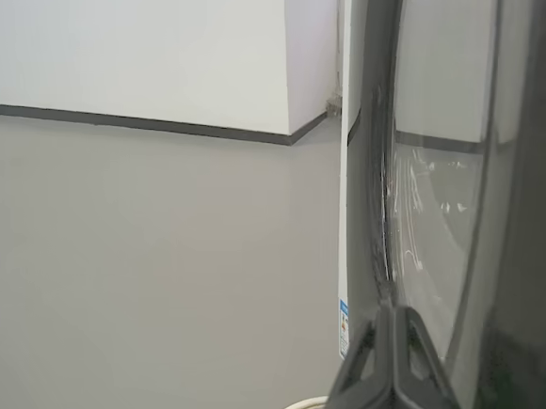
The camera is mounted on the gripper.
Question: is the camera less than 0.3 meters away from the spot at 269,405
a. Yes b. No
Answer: b

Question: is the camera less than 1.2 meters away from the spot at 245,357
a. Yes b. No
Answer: a

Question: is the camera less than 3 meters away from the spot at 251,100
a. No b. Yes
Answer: b

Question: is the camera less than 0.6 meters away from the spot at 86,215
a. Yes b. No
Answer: b

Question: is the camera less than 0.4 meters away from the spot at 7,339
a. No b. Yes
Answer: a

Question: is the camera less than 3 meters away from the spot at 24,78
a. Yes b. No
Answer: a

